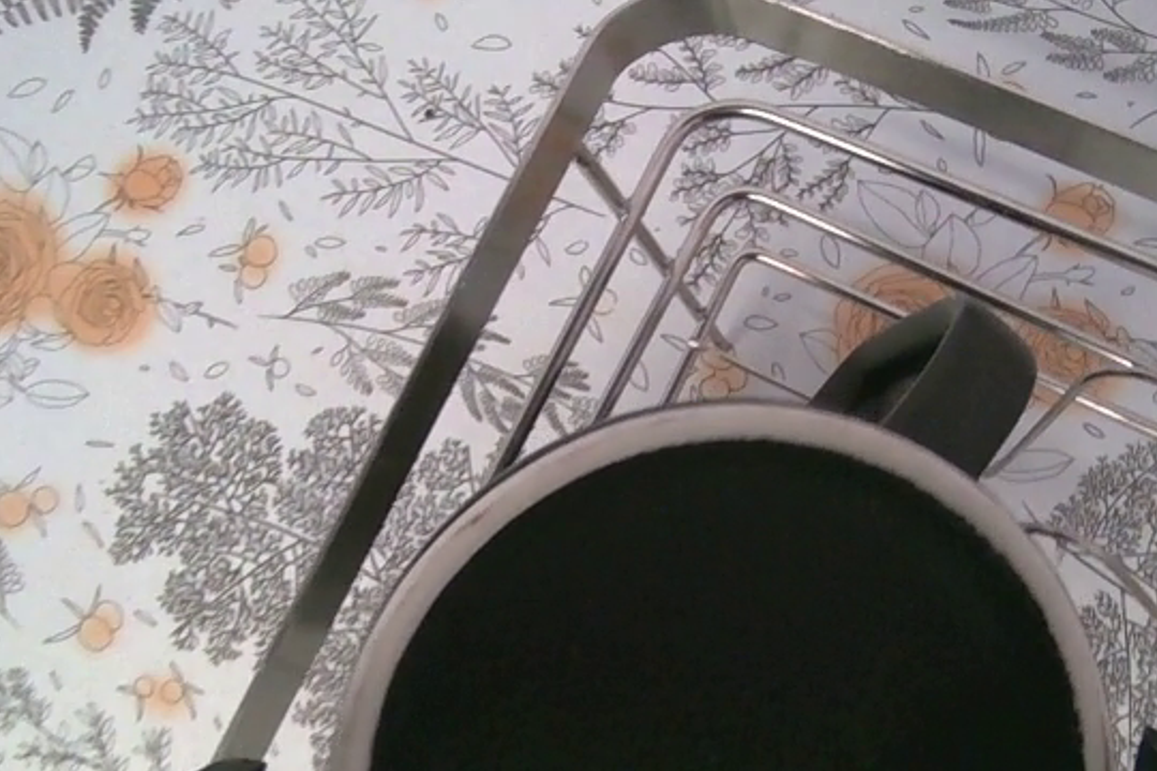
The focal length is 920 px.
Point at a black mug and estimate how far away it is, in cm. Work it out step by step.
Location: (718, 761)
Edge pixels: (369, 641), (1087, 641)
Span in pixels = 1087 − 369 = 718 px
Real span ≈ 7.3 cm
Depth = focal length × real span / span in pixels = 920 × 7.3 / 718 = 9.4 cm
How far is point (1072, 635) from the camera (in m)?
0.10
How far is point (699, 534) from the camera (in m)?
0.09
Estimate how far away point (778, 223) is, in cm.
25.7
